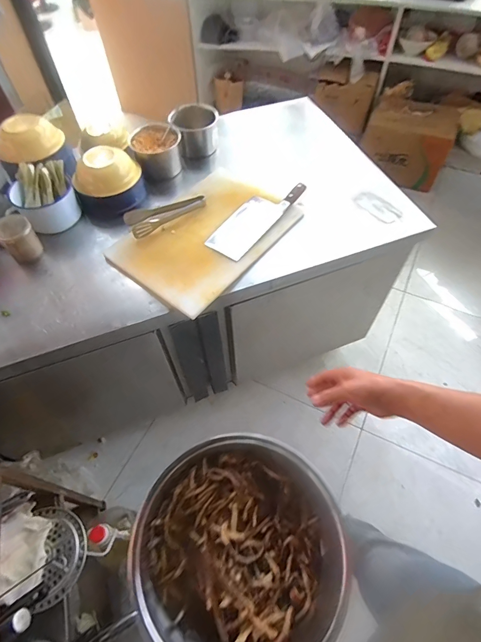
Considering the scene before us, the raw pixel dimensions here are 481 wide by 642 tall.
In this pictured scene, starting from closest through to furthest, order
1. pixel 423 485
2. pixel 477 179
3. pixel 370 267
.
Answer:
pixel 370 267 → pixel 423 485 → pixel 477 179

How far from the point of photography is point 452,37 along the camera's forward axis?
2106 mm

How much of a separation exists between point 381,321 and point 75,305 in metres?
1.452

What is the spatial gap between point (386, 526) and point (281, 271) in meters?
1.057

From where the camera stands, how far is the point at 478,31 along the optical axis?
2036 mm

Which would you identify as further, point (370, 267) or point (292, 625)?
point (370, 267)

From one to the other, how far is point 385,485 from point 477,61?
7.928ft

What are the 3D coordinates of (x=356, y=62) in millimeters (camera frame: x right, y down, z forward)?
(700, -1555, 2157)

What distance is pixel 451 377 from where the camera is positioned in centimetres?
161.5

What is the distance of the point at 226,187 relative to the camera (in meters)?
1.062

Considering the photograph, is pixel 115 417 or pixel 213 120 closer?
pixel 213 120

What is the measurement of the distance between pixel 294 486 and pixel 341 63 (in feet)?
8.324

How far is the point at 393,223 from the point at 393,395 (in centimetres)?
68.0

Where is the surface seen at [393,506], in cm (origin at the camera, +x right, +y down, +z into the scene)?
(57.6, 69.8, 134.6)

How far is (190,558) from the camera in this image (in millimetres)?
464

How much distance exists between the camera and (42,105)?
1954 mm

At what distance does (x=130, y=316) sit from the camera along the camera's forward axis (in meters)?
0.864

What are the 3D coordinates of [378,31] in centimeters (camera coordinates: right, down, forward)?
(81.8, -171.8, 212.5)

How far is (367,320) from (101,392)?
3.412 ft

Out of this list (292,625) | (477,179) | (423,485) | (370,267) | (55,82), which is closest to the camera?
(292,625)

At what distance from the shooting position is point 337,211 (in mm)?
1056

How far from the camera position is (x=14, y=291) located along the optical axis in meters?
0.905
